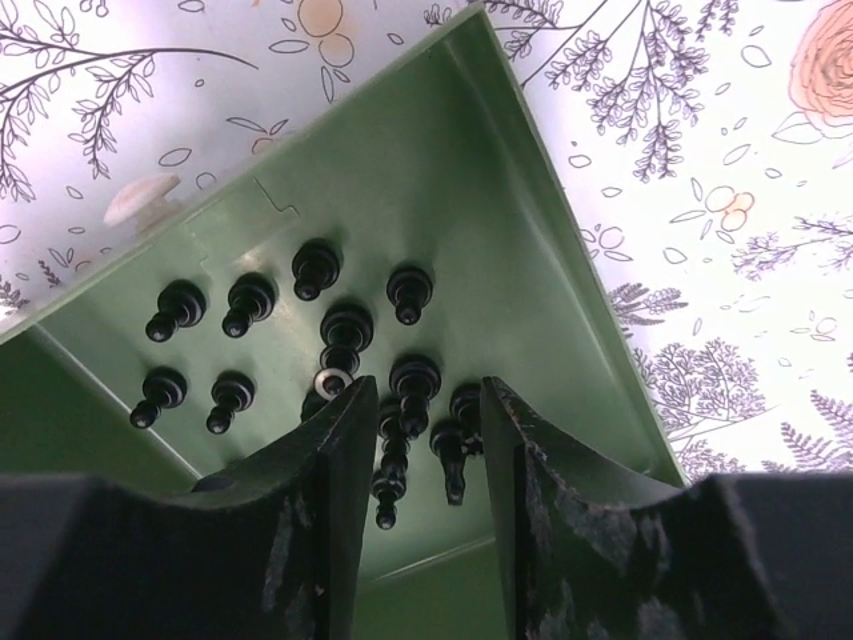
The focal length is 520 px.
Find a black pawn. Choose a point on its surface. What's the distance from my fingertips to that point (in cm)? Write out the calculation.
Where the fingertips would meet: at (425, 393), depth ≈ 14.9 cm
Black pawn: at (181, 306), depth ≈ 17.5 cm
Forward = object depth - fingertip depth = 17.5 - 14.9 = 2.6 cm
Right of the fingertips ≈ -8.3 cm
Down from the fingertips ≈ -2.6 cm
Straight-line distance = sqrt(forward^2 + right^2 + down^2) = sqrt(2.6^2 + (-8.3)^2 + (-2.6)^2) = 9.1 cm
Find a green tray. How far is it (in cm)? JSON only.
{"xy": [428, 172], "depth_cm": 16.3}
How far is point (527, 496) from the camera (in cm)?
8.2
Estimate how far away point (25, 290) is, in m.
0.182
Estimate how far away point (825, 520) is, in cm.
3.2
